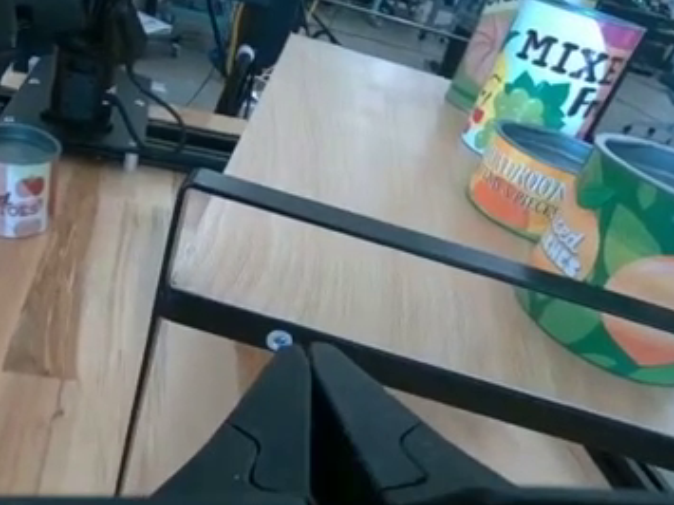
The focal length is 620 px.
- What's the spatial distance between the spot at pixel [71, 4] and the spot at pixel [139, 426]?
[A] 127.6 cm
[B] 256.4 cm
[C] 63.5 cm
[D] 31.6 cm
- D
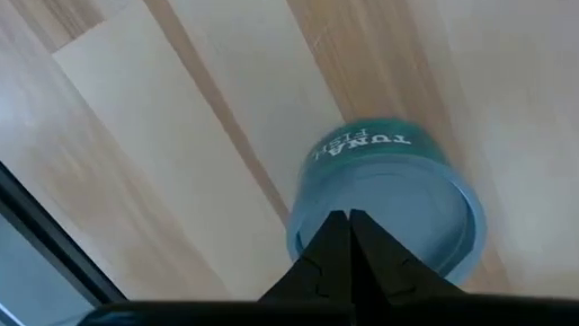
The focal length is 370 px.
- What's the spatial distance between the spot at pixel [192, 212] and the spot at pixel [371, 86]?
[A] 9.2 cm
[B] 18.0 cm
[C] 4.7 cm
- A
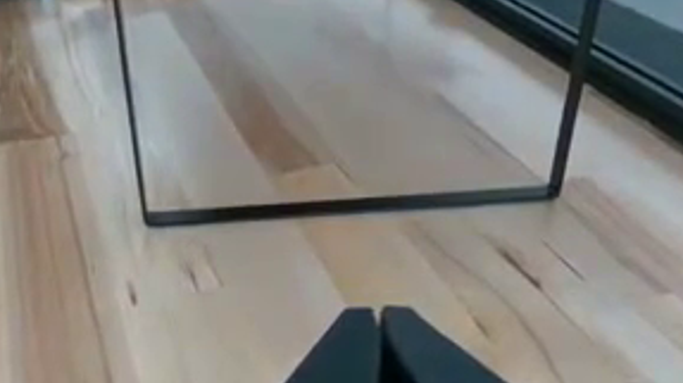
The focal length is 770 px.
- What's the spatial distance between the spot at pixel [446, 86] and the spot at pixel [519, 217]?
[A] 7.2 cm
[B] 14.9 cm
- B
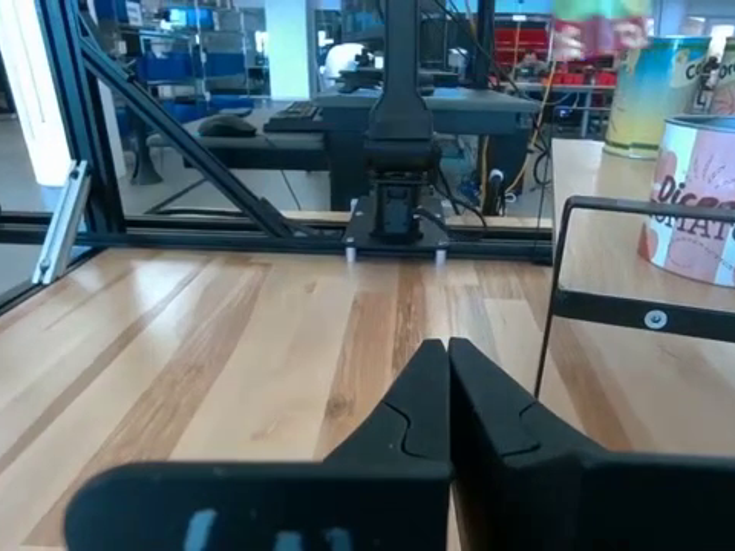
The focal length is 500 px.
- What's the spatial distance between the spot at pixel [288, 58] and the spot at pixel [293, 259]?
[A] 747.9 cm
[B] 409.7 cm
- B
